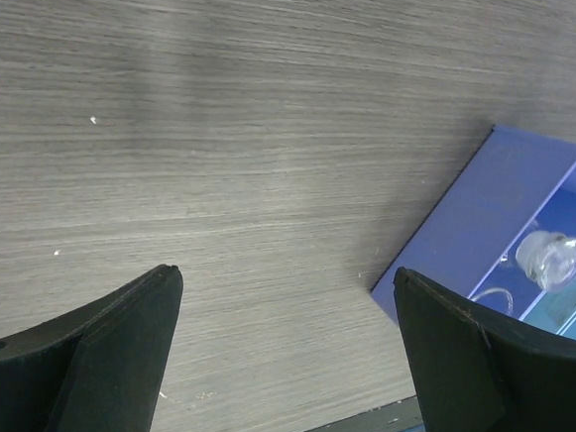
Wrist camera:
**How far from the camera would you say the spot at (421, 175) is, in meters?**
The camera is 0.284 m from the spot at (421, 175).

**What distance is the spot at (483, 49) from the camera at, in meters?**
About 0.258 m from the camera.

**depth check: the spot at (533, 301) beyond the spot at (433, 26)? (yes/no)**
Yes

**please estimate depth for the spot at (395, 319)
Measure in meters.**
The depth is 0.283 m.

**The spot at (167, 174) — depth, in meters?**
I'd say 0.209 m.

